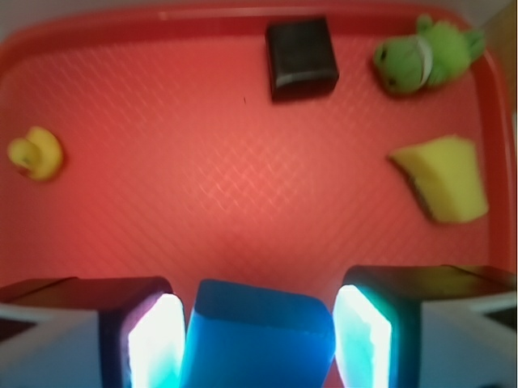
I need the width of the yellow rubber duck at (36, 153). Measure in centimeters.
3.1
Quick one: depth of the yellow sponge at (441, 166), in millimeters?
154
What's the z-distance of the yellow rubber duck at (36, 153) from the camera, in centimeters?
16.3
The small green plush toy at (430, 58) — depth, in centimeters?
15.5
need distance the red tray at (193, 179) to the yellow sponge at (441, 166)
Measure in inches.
6.2
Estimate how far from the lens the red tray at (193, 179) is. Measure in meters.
0.183
